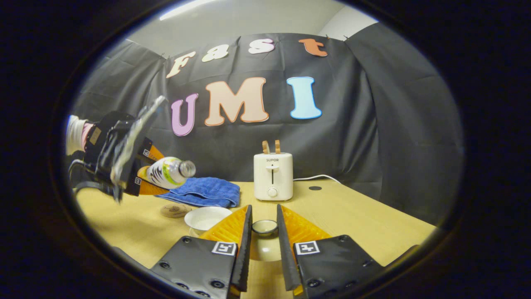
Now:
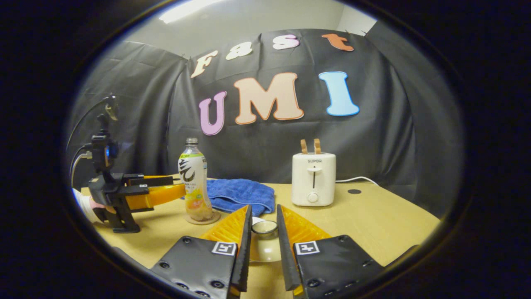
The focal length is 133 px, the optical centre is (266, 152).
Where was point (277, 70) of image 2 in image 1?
[248, 74]
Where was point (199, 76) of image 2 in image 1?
[174, 77]
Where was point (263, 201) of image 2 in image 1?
[228, 196]
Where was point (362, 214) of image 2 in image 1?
[320, 206]
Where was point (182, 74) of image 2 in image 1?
[158, 73]
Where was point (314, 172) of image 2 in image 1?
[272, 170]
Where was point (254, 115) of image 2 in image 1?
[222, 117]
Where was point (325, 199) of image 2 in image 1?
[284, 194]
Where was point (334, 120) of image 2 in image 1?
[297, 123]
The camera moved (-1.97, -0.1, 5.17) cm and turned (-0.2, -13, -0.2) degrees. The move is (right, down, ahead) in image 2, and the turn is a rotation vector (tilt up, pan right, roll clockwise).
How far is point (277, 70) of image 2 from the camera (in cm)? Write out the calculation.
In image 1: (248, 74)
Lens distortion: too large to triangulate
Estimated depth ~ 65.6 cm
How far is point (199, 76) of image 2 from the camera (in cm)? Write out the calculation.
In image 1: (174, 77)
Lens distortion: too large to triangulate
Estimated depth ~ 86.0 cm
